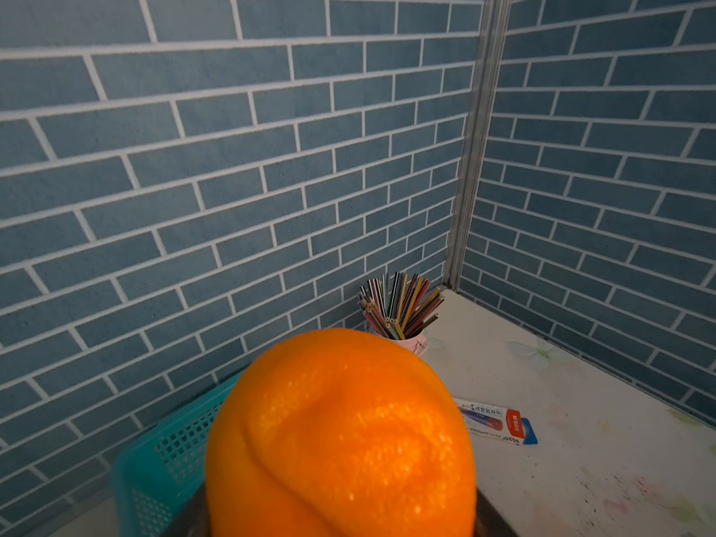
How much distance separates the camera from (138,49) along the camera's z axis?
0.986ft

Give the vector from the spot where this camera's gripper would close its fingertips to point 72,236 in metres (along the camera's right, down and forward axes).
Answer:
(-0.305, -0.092, 0.219)

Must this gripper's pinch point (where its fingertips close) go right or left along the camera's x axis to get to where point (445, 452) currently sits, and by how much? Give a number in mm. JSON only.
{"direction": "right", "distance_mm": 28}

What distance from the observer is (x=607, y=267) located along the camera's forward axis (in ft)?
1.97

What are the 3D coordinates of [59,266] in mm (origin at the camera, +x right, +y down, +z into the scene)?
(-332, -3, 308)

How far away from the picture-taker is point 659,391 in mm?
595

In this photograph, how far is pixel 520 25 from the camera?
590 mm

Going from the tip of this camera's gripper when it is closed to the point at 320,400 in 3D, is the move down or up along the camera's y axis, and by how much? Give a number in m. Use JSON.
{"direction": "up", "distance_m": 0.029}

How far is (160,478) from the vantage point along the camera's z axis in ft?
1.24

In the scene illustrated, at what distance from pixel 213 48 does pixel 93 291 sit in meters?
0.30

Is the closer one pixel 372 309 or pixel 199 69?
pixel 199 69

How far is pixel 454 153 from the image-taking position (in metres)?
0.70

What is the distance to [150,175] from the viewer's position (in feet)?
1.11

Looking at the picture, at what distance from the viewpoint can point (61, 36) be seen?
0.26 m

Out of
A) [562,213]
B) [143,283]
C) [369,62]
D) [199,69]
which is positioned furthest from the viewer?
[562,213]

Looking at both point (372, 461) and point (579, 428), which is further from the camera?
point (579, 428)

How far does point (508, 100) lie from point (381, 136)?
285mm

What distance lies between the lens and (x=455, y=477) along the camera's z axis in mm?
64

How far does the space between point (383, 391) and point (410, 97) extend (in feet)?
1.90

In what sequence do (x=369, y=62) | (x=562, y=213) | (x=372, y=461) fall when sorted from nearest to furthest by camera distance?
(x=372, y=461) < (x=369, y=62) < (x=562, y=213)

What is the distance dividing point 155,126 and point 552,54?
629 mm

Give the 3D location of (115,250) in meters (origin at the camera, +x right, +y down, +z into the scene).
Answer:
(-0.290, -0.020, 0.338)

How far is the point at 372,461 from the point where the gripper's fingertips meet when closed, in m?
0.04

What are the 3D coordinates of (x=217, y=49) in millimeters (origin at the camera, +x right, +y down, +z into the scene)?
(-160, -228, 345)

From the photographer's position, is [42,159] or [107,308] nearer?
[42,159]

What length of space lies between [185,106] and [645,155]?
662 mm

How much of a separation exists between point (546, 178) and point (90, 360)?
808 mm
